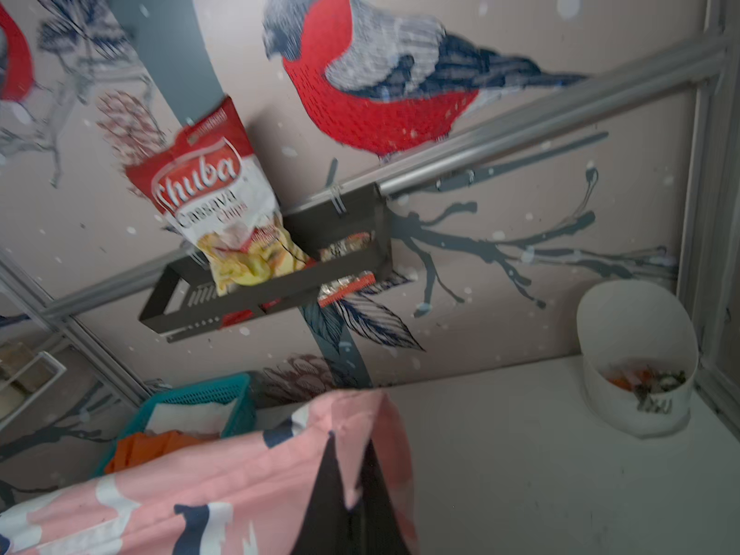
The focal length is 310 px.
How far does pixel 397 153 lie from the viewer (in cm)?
44.8

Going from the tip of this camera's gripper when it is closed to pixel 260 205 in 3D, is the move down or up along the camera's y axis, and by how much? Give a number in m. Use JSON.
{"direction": "up", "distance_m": 0.143}

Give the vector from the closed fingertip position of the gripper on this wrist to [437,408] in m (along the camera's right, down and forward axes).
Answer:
(0.135, 0.185, 0.520)

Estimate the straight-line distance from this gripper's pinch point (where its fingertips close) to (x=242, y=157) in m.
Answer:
0.380

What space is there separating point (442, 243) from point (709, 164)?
0.331 meters

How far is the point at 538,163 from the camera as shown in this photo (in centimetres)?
45.6

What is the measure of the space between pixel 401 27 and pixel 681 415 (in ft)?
1.931

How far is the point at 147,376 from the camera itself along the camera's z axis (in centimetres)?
75.7

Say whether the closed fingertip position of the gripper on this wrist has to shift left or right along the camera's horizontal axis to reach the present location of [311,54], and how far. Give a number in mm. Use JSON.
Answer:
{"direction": "left", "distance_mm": 69}

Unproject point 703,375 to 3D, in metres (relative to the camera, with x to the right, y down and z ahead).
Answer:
(0.506, 0.139, 0.517)

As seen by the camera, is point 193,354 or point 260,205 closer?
point 260,205

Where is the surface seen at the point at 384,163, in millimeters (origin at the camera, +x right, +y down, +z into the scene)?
(19, -155, 454)

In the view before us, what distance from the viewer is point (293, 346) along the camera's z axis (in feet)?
2.255

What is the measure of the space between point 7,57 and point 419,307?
2.403 ft

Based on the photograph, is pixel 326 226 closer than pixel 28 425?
Yes

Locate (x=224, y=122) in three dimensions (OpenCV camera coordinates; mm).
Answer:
(-179, -177, 365)

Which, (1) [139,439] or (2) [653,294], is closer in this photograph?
(2) [653,294]

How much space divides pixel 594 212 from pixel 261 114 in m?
0.500

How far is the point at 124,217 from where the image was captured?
1.699 feet

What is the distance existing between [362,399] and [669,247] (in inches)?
23.68

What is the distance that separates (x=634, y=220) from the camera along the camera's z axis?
18.90 inches

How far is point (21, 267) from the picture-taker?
578 mm

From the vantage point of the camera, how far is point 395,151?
1.464ft

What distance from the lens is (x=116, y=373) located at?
72.4cm

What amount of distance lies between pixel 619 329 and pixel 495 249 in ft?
0.634
